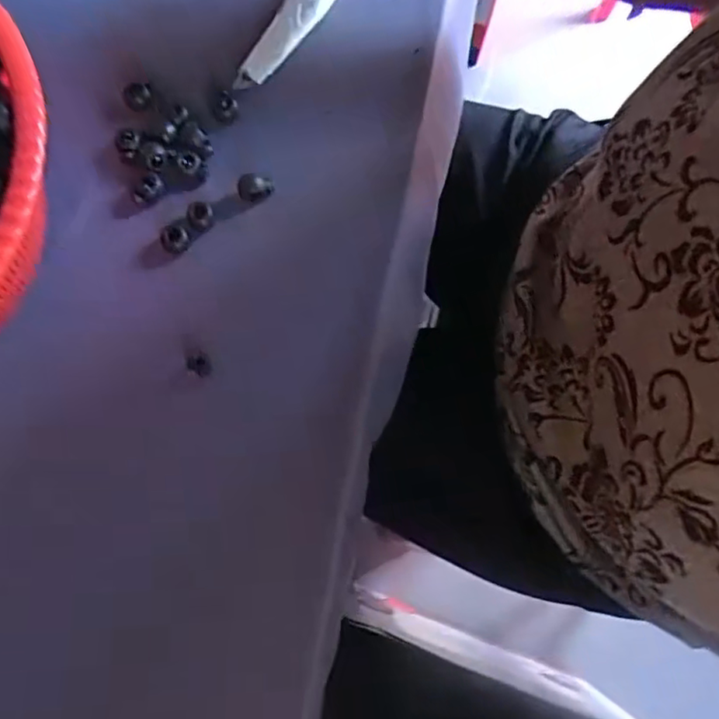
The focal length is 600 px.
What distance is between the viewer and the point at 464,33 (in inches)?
17.36

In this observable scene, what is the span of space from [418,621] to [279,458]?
0.33 meters

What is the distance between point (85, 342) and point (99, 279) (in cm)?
4.8

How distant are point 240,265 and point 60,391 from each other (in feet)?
0.50

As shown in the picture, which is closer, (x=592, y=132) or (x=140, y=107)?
(x=140, y=107)

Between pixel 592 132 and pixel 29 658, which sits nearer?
pixel 29 658

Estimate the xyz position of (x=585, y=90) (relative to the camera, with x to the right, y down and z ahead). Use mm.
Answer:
(378, -450, 1002)

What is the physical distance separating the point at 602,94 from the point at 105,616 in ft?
3.44

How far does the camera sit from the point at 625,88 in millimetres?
1011

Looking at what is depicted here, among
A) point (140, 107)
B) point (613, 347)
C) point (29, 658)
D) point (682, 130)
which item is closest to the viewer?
point (682, 130)

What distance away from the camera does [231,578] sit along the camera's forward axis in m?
0.41

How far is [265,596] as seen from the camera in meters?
0.41

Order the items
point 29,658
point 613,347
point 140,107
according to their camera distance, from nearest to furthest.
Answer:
point 613,347
point 140,107
point 29,658

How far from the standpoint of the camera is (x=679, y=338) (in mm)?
213

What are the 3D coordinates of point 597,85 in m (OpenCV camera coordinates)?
(0.397, -0.457, 1.000)

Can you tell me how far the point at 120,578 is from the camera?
409 mm

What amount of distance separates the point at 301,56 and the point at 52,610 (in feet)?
1.27

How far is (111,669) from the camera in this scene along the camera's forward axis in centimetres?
38.9

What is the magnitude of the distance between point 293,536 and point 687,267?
12.24 inches

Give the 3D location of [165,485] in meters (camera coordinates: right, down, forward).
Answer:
(-0.135, 0.088, 0.417)

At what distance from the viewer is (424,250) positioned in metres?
0.36

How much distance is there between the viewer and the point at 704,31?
23.8 cm
